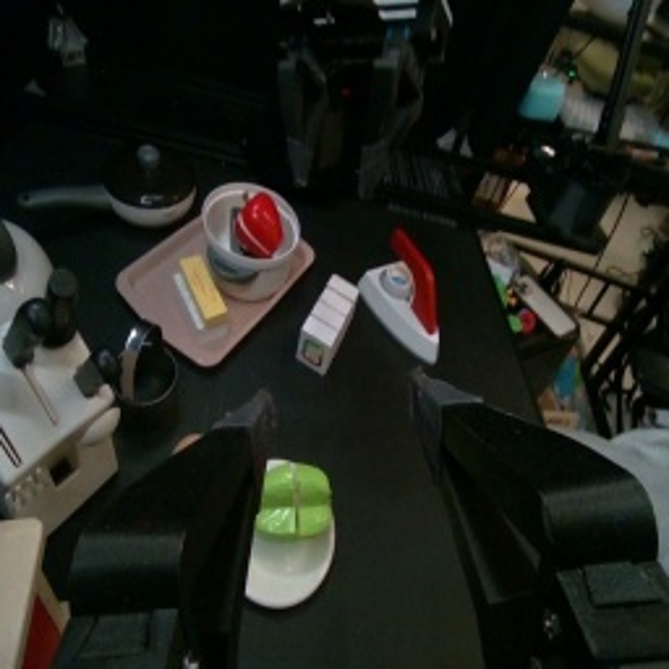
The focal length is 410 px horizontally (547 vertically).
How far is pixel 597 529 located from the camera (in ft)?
0.235

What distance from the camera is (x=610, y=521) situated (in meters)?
0.072

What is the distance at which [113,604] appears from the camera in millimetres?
68

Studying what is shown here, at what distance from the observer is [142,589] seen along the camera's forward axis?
0.069m

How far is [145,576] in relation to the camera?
0.225 ft

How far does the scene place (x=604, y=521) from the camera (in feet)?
0.236

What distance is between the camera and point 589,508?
0.238ft

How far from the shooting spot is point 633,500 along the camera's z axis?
0.073m

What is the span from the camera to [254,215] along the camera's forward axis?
17.92 inches
